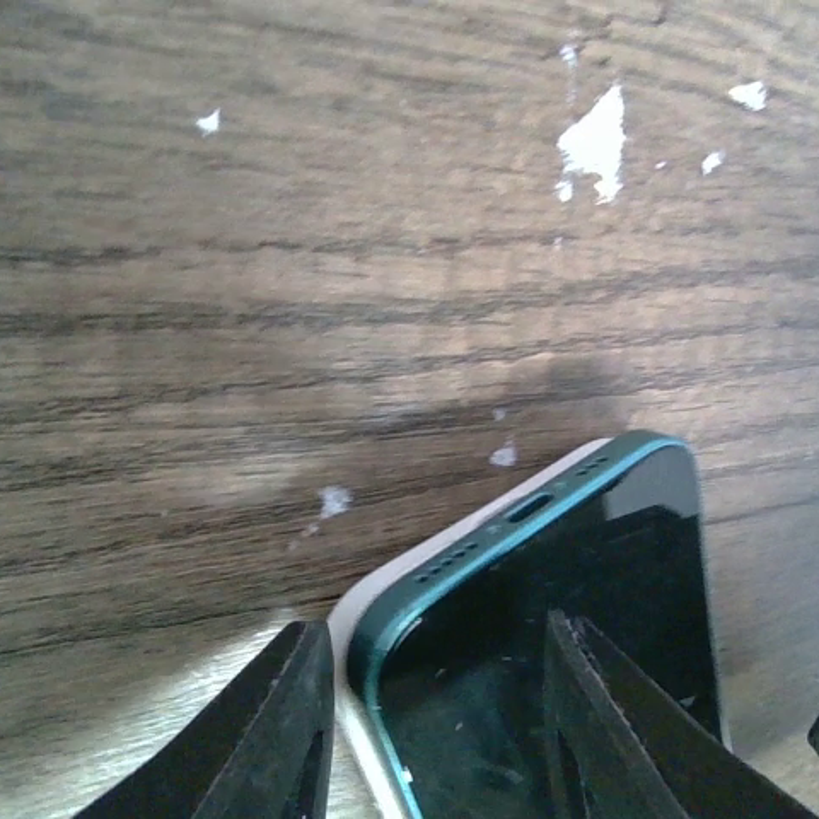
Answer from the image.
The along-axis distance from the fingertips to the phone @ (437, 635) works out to 6 millimeters.
